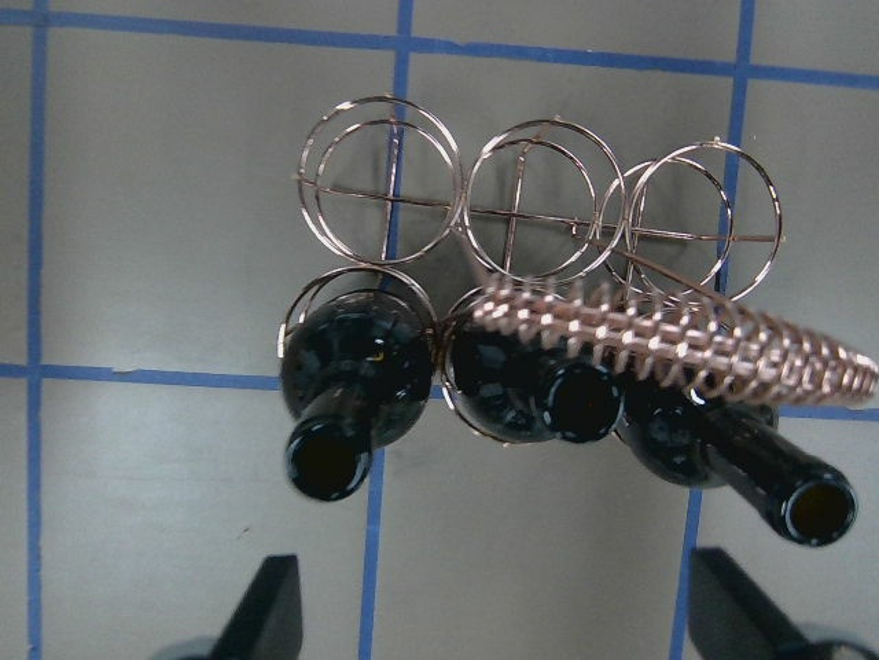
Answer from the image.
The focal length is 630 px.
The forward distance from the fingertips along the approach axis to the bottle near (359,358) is 0.12 metres.
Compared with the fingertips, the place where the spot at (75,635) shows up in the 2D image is lower.
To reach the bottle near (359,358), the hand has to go left.
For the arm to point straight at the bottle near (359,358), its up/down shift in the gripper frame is 0.04 metres up.
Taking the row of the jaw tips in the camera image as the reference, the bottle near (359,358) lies above it.
